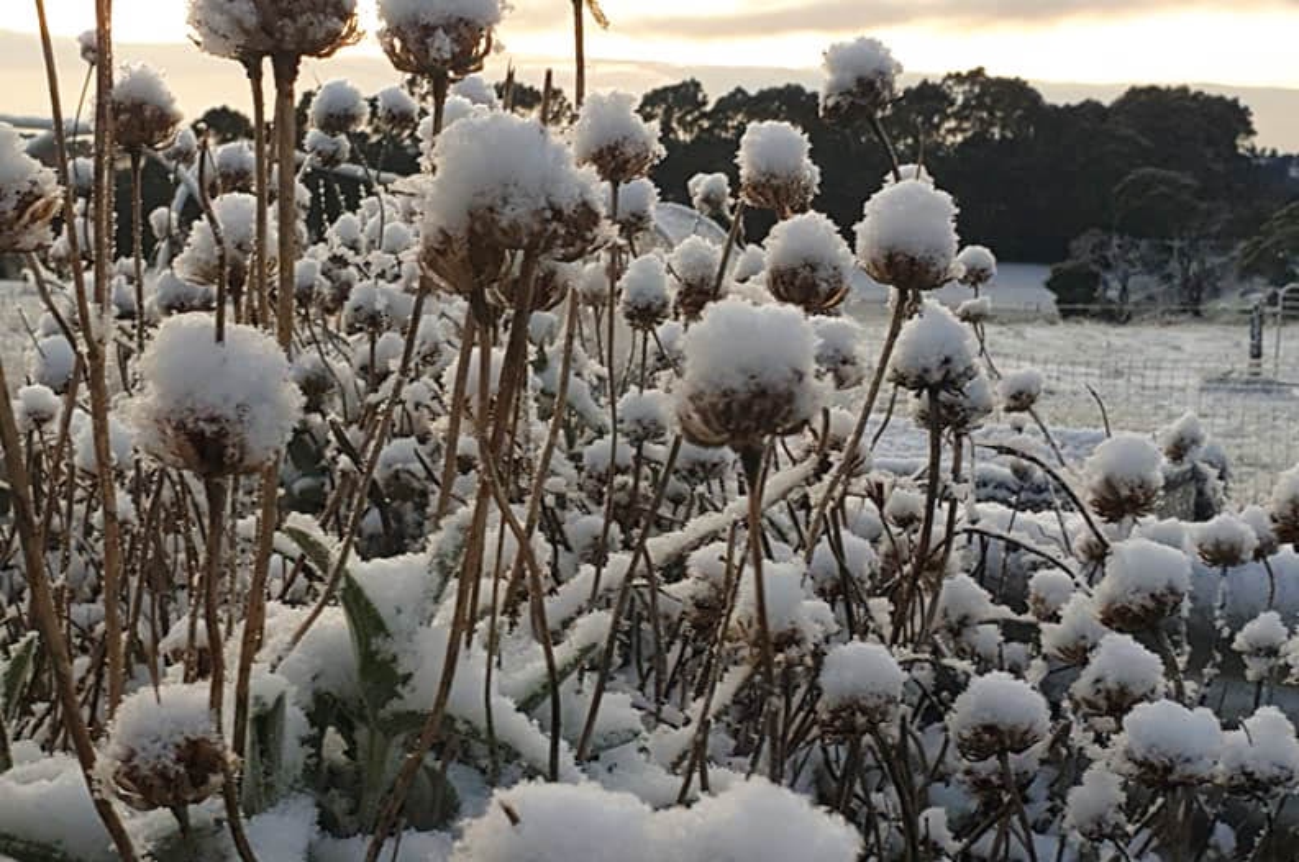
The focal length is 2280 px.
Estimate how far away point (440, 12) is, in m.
1.078
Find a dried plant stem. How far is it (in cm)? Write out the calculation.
Pixel: (760, 608)
Edge pixels: (750, 448), (776, 782)
Size in pixels = √((776 - 750)² + (782 - 448)²) = 335 px
True size ≈ 13.2 cm
Depth = focal length × true size / size in pixels = 2280 × 13.2 / 335 = 89.8 cm
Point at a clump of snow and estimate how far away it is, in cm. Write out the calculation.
Pixel: (507, 186)
Edge pixels: (437, 172), (601, 204)
Size in pixels = √((601 - 437)² + (204 - 172)²) = 167 px
True size ≈ 6.5 cm
Depth = focal length × true size / size in pixels = 2280 × 6.5 / 167 = 88.7 cm
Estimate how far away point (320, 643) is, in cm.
114.2
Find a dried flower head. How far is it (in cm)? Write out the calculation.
Pixel: (214, 397)
Edge pixels: (140, 369), (292, 428)
Size in pixels = √((292 - 140)² + (428 - 369)²) = 163 px
True size ≈ 6.1 cm
Depth = focal length × true size / size in pixels = 2280 × 6.1 / 163 = 85.3 cm
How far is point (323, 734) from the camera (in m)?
1.163
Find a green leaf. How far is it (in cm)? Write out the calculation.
Pixel: (360, 630)
Edge pixels: (299, 526), (392, 698)
Size in pixels = √((392 - 299)² + (698 - 526)²) = 196 px
True size ≈ 9.3 cm
Depth = focal length × true size / size in pixels = 2280 × 9.3 / 196 = 108.2 cm
